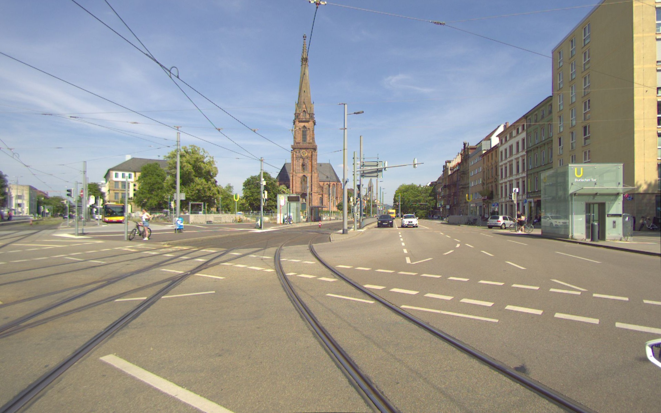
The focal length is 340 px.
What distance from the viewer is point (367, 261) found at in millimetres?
10338

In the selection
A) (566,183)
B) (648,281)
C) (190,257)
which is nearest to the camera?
(648,281)

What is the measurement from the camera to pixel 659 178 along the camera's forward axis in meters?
30.4

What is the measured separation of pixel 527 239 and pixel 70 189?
2847 centimetres

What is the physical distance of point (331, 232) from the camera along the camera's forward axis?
2270 cm

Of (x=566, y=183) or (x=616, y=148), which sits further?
(x=616, y=148)

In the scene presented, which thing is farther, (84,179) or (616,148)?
(84,179)

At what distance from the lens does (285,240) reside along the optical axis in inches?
696

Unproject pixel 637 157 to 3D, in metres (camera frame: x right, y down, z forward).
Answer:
(27.34, -4.45, 30.48)

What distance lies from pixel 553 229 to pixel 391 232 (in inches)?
392

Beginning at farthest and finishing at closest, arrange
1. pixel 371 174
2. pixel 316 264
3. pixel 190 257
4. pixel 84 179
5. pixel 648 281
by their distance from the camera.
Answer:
pixel 84 179 → pixel 371 174 → pixel 190 257 → pixel 316 264 → pixel 648 281

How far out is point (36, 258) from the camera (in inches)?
423

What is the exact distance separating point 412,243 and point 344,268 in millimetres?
6993

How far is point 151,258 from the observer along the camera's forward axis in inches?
424

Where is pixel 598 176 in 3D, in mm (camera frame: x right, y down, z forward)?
(15325, -1789, 19543)

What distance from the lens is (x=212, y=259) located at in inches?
424

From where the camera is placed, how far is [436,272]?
27.5 ft

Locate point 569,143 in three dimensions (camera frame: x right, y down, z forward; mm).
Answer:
(28979, -7791, 41585)

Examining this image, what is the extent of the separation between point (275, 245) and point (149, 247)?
17.3 ft

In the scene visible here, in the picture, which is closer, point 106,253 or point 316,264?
point 316,264

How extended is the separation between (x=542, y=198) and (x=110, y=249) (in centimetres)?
2451

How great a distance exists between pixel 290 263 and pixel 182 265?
303cm

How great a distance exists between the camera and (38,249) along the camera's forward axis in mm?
13511
